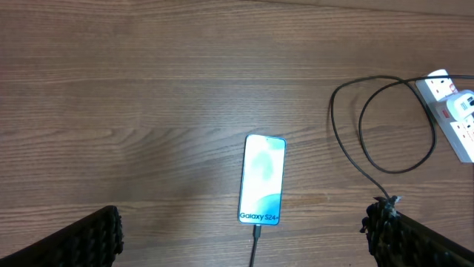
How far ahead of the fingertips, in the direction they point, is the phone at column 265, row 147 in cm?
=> 31.9
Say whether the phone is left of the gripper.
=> No.
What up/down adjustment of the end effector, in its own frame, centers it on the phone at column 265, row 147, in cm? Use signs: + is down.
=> 14.7
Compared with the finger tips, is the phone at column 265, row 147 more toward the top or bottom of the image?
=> Top.
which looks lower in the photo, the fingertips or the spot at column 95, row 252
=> The spot at column 95, row 252.
